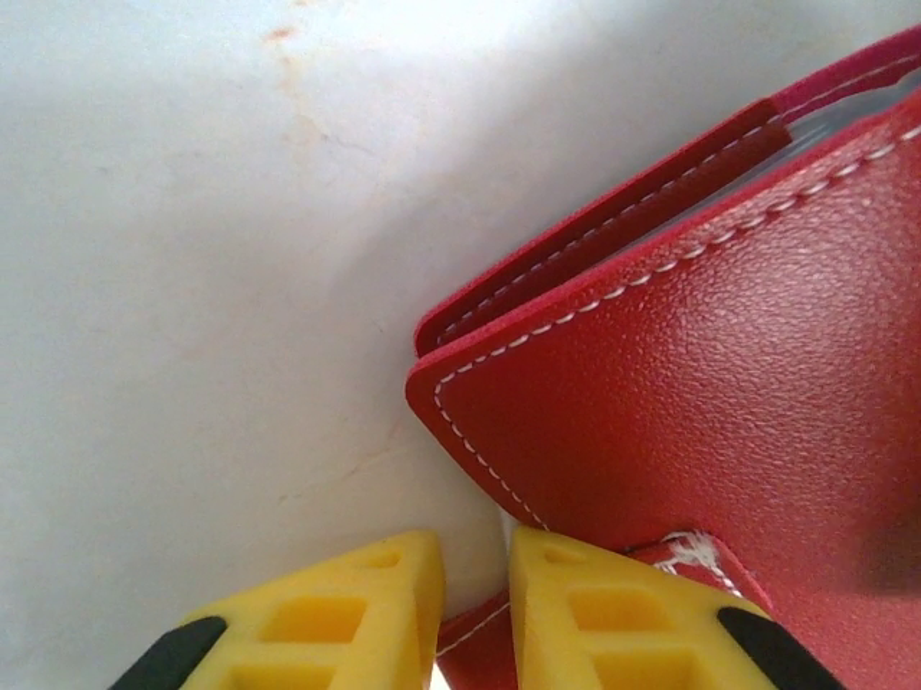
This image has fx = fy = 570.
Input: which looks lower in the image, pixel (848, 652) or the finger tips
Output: pixel (848, 652)
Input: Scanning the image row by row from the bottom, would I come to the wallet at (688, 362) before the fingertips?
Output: no
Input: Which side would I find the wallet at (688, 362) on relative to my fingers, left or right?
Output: right
